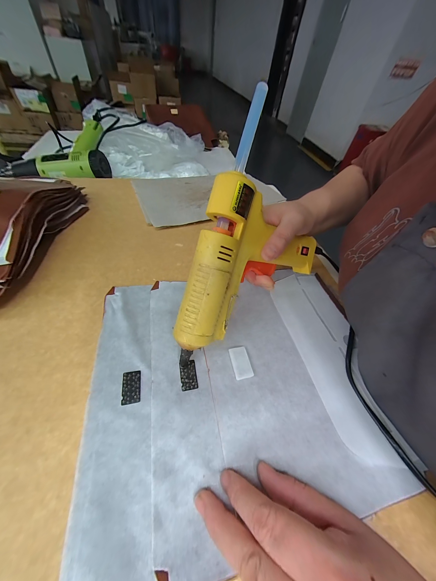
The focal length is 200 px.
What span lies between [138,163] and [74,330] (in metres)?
0.52

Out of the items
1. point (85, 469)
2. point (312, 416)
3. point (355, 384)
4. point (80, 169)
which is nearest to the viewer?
point (85, 469)

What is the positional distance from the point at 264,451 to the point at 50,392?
0.20 metres

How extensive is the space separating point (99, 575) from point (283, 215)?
30.5 centimetres

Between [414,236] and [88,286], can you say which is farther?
[88,286]

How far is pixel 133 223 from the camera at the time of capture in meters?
0.36

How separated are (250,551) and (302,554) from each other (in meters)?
0.03

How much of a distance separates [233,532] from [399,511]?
13.6 cm

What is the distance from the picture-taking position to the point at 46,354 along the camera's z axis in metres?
0.20

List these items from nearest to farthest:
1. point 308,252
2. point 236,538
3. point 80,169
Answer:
point 236,538
point 308,252
point 80,169

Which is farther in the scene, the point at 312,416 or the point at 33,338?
the point at 33,338

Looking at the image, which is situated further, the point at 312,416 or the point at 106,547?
the point at 312,416

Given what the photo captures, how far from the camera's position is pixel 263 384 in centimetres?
20.2

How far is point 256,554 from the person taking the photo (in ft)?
0.37

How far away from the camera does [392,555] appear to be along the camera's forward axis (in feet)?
0.37

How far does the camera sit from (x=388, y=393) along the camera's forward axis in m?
0.18

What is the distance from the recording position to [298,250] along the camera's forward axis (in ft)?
0.81

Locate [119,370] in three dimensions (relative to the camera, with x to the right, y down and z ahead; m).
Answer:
(-0.097, 0.079, 0.199)

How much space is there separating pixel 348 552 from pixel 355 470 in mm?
78

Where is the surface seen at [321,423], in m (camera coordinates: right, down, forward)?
(0.095, 0.122, 0.184)

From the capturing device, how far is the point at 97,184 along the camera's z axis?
0.43 meters

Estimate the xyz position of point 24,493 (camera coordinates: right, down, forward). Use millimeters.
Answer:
(-138, 145, 143)

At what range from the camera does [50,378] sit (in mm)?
191
